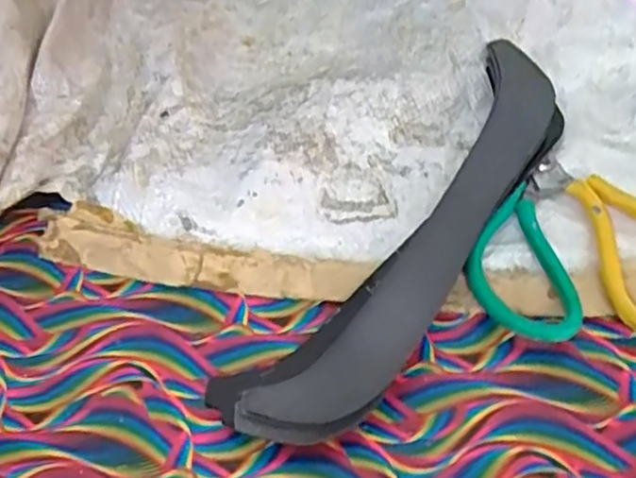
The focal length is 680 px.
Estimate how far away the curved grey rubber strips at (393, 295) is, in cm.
38.7
